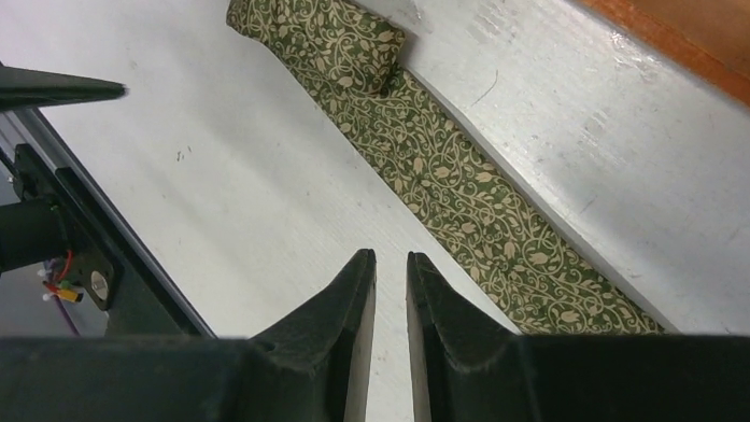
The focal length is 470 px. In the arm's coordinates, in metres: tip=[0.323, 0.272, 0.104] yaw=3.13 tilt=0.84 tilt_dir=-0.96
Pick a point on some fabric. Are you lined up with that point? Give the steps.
Fabric: at (549, 291)
Where the gripper would land, going straight down: (490, 209)
Gap right in the picture ≈ 0.030 m
Gap up in the picture ≈ -0.036 m
Picture right, in the arm's axes = (cos(yaw), sin(yaw)) = (cos(3.13), sin(3.13)) = (-1.000, 0.012)
Picture up, in the arm's axes = (-sin(yaw), cos(yaw)) = (-0.012, -1.000)
Move = gap right · picture right + gap up · picture up = 0.030 · (-1.000, 0.012) + (-0.036) · (-0.012, -1.000) = (-0.030, 0.036) m
New position = tip + move = (0.323, 0.272) + (-0.030, 0.036) = (0.293, 0.308) m
Distance to move = √((-0.030)² + 0.036²) = 0.047 m
Lined up (within 0.02 m)? 0.047 ≥ 0.02, so no
